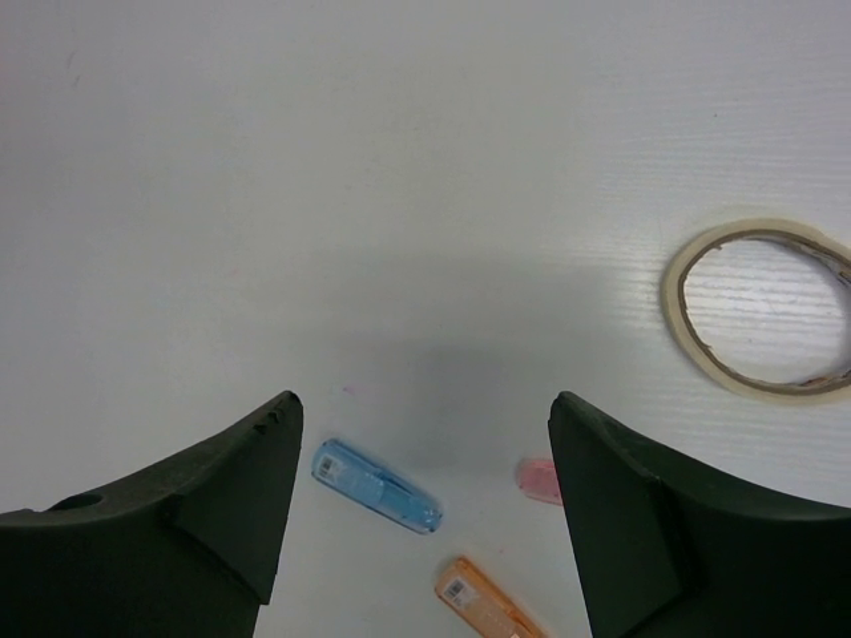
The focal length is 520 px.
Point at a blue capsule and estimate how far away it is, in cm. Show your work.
Location: (376, 485)
Edges: (315, 452), (439, 523)
Size in pixels = sqrt((439 - 315)^2 + (523 - 452)^2) = 143 px
Actual size ≈ 8.5 cm
Depth = focal length * actual size / size in pixels = 520 * 8.5 / 143 = 30.9 cm
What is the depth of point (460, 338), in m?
0.296
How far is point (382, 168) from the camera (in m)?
0.305
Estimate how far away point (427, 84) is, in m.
0.295
